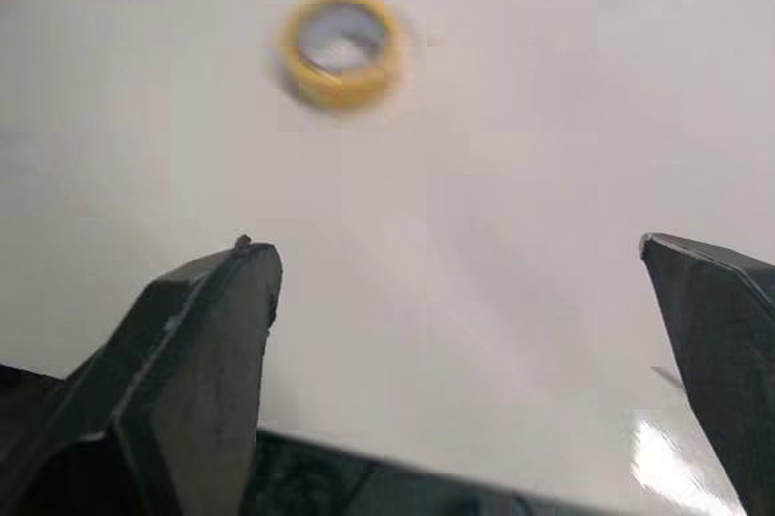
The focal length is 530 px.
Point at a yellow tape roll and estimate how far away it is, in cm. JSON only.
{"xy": [339, 46], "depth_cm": 22.2}
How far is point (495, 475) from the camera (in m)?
0.16
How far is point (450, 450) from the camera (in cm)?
16.5
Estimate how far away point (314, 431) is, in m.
0.16
